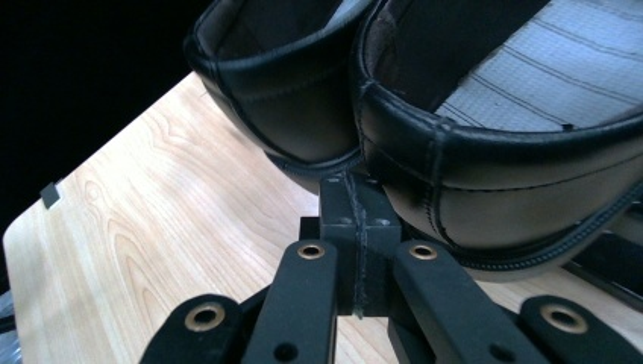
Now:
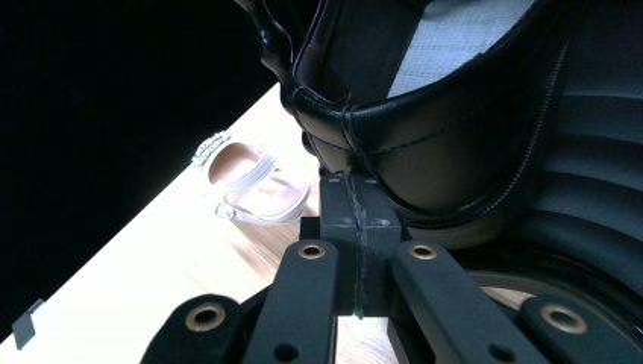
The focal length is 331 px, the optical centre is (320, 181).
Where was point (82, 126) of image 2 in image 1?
[95, 47]
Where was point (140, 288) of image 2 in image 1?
[146, 164]
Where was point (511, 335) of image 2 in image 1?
on the gripper
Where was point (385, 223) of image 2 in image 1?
on the gripper
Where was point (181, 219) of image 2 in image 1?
[184, 112]
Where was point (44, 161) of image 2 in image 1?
[59, 78]
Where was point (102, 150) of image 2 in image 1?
[113, 74]
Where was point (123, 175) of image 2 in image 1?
[133, 100]
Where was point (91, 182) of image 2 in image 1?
[103, 104]
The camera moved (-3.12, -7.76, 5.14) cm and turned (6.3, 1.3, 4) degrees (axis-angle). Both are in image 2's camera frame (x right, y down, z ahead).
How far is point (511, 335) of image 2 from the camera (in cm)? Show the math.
In image 1: it moves with the camera, so can't triangulate
Depth by eye ≈ 5.0 cm
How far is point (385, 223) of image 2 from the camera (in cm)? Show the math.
In image 1: it moves with the camera, so can't triangulate
Depth by eye ≈ 8.2 cm
